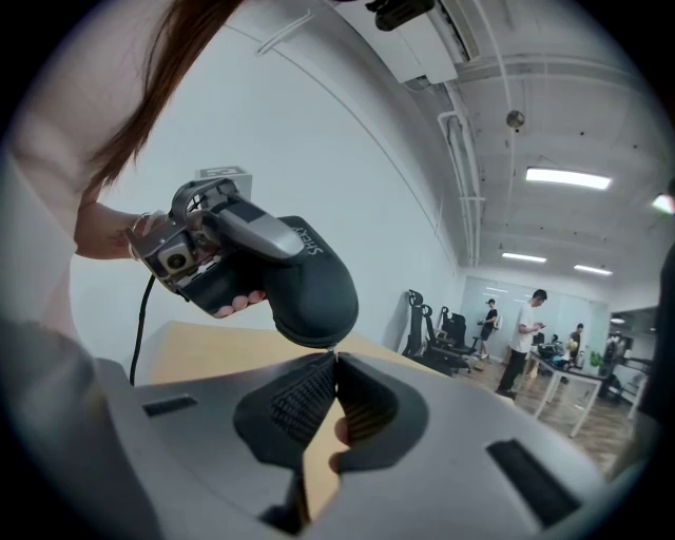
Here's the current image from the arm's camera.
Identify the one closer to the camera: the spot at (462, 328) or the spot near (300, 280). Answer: spot near (300, 280)
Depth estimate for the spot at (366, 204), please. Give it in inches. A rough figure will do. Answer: 40
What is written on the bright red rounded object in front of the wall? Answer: The rounded object with lettering on it is black, not red.
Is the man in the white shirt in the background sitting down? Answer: No, he is standing.
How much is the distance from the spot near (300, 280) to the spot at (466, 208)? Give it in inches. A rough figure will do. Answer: 119
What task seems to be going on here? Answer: Handling a black rounded object with hand-held grippers
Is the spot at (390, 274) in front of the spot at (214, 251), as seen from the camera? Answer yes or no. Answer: No
